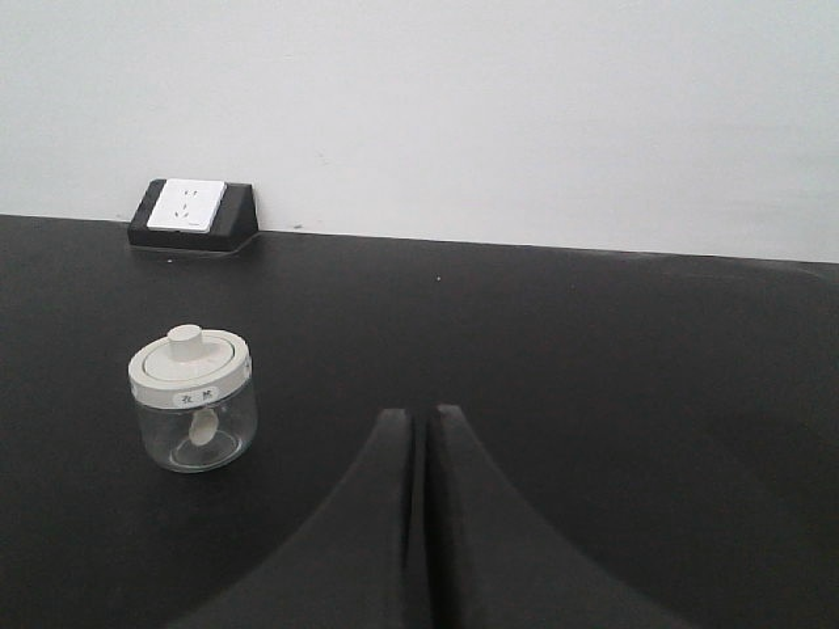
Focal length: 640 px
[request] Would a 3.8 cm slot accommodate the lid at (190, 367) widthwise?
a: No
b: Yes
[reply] a
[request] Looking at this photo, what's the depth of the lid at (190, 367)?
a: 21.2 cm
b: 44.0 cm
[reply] b
